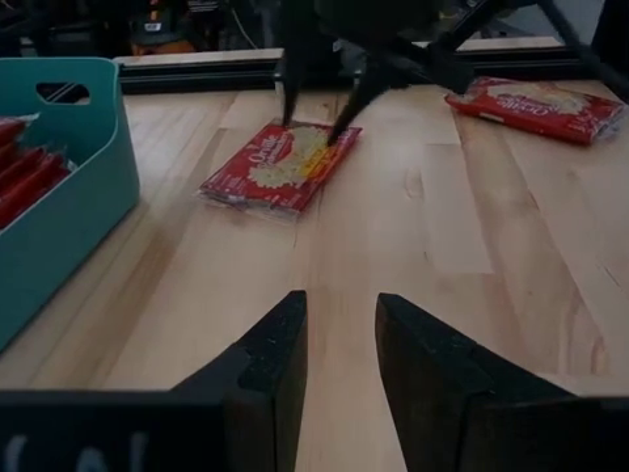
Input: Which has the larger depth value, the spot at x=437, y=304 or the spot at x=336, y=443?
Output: the spot at x=437, y=304
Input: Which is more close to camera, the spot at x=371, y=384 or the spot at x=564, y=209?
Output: the spot at x=371, y=384
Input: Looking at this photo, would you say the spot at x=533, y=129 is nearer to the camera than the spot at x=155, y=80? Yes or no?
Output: yes
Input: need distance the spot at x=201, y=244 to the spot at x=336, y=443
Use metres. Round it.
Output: about 0.19 m
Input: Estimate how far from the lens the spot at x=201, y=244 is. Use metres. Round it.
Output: about 0.34 m
